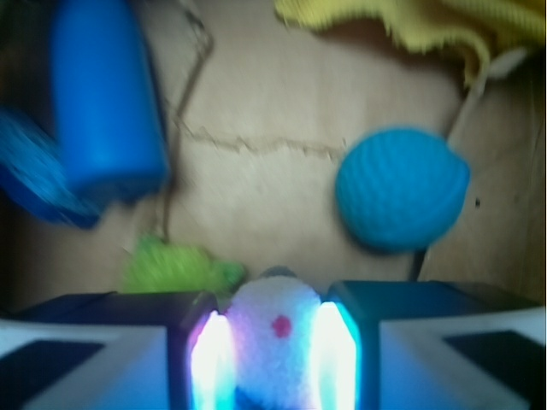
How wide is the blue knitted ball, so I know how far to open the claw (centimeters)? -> Best guess: 3.8 cm.
